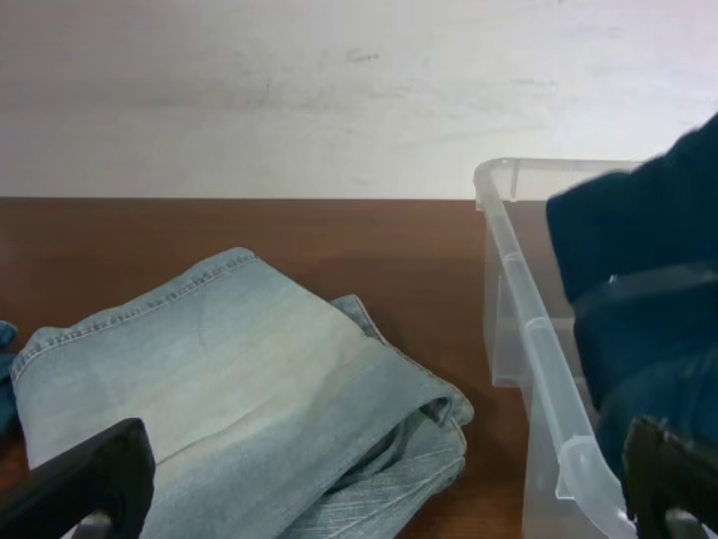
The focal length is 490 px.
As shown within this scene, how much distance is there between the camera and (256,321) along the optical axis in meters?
0.34

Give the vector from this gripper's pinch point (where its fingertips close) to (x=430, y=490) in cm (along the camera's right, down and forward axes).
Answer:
(2.7, 6.7, 12.4)

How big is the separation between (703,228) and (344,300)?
240 mm

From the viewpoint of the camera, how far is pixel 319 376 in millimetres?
304

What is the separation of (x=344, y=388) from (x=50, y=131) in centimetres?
53.9

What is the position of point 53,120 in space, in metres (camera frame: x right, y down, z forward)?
(-0.360, -0.176, 0.596)

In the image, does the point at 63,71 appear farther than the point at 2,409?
Yes

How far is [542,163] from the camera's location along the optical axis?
1.073ft

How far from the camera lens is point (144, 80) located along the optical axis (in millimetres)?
565

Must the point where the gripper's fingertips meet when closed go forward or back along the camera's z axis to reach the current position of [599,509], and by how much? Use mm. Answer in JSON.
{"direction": "forward", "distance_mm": 33}

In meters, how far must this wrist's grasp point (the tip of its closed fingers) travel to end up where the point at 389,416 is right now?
0.15

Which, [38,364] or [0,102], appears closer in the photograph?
[38,364]

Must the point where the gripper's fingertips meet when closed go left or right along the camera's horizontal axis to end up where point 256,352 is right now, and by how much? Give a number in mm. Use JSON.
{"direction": "left", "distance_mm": 73}

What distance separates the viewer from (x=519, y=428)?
0.30 meters

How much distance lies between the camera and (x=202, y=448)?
0.872 ft

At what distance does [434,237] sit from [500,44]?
223 mm

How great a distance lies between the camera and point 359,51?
0.53 m

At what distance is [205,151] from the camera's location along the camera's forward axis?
0.60 metres

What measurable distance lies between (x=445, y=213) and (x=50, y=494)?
534 millimetres

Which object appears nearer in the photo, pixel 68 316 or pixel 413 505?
pixel 413 505

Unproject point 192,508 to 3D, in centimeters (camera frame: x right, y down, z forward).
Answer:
(-7.7, 11.0, 22.8)

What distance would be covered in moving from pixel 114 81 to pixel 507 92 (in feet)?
1.47

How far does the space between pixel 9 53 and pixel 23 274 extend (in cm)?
26.5

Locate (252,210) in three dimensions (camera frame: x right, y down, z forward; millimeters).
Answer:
(-127, -71, 592)

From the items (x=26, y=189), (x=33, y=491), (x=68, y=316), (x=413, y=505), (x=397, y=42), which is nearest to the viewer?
(x=33, y=491)

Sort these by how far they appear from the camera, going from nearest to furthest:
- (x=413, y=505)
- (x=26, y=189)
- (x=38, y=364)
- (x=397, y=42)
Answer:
(x=413, y=505) → (x=38, y=364) → (x=397, y=42) → (x=26, y=189)

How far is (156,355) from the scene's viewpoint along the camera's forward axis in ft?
1.05
